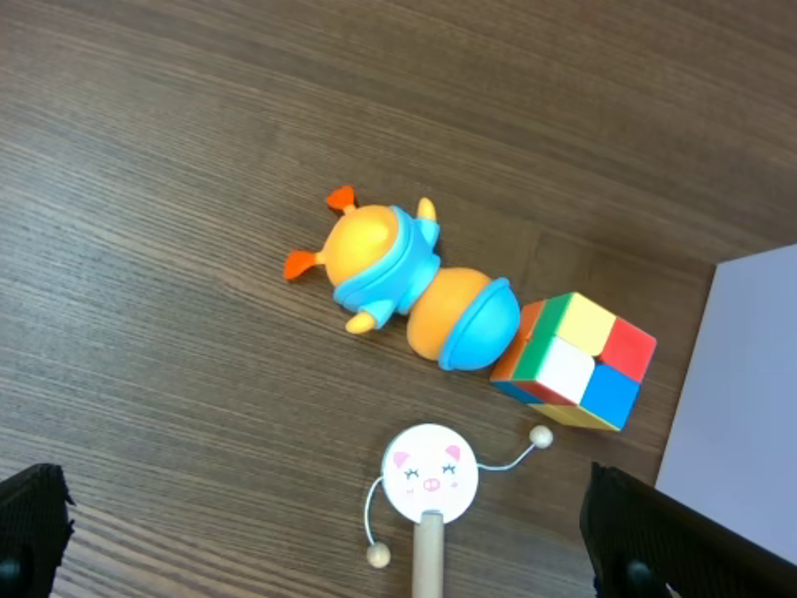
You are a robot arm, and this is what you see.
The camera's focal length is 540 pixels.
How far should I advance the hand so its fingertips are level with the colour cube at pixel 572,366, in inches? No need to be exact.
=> approximately 6 in
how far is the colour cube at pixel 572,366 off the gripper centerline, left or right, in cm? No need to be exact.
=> right: 11 cm
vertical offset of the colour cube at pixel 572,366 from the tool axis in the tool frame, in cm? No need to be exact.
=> down: 7 cm
